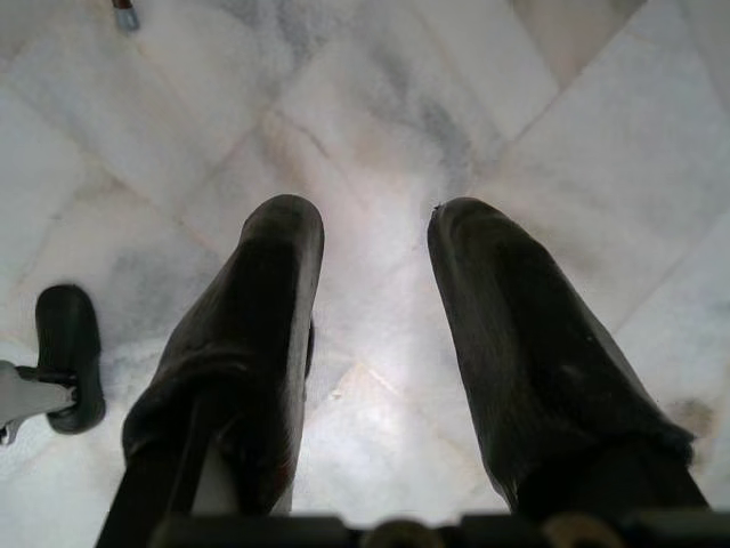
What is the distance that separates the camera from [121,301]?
2.005 feet

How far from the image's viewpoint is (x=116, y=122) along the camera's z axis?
598 millimetres

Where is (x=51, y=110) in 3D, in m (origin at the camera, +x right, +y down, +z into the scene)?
(-0.401, -0.200, 0.588)

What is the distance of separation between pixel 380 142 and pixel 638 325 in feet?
1.594

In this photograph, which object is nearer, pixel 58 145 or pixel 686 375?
pixel 58 145

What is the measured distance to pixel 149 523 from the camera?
69 millimetres

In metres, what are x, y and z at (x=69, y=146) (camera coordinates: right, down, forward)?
(-0.383, -0.155, 0.593)

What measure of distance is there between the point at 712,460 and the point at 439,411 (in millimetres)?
466

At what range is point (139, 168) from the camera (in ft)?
1.986

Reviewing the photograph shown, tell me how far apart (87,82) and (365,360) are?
519mm

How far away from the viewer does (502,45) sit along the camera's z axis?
2.152 ft

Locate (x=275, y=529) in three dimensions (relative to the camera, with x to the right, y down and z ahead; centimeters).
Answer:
(-1.0, 3.0, 5.2)

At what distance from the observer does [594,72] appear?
67.6cm

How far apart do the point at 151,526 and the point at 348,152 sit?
1.975ft

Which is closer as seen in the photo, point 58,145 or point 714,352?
point 58,145

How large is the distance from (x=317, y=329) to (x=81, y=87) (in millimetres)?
440

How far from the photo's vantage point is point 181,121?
23.95 inches

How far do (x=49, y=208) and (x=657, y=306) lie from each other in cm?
88.3

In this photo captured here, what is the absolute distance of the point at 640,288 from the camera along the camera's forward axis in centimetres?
70.5

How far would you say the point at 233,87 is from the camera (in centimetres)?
61.4
